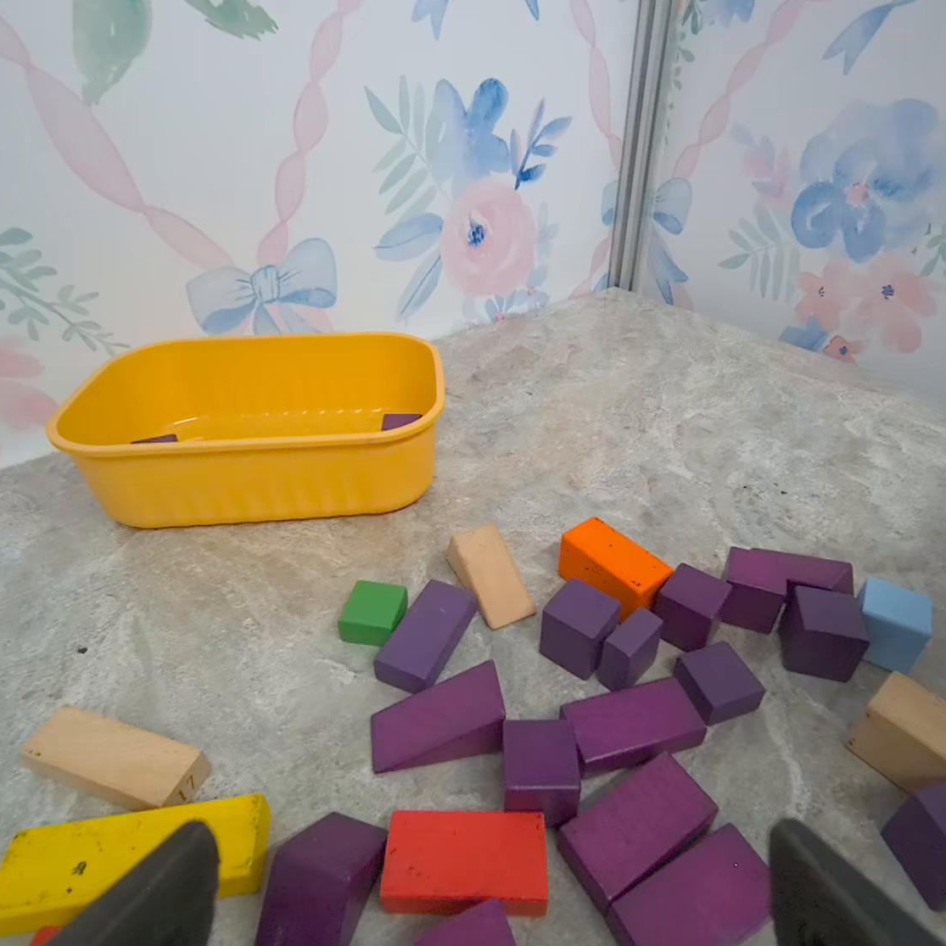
Which direction word would mislead someone about where the purple bar seen at (702, 906) is relative to the yellow block seen at (62, 867), right or left?
left
If the image gets a direction arrow showing which way the purple bar seen at (702, 906) must move to reach the gripper, does it point right or left?
left
If something struck the yellow block seen at (62, 867) on its right as seen in the photo, would the yellow block seen at (62, 867) move toward the edge or the middle of the frame?
the edge
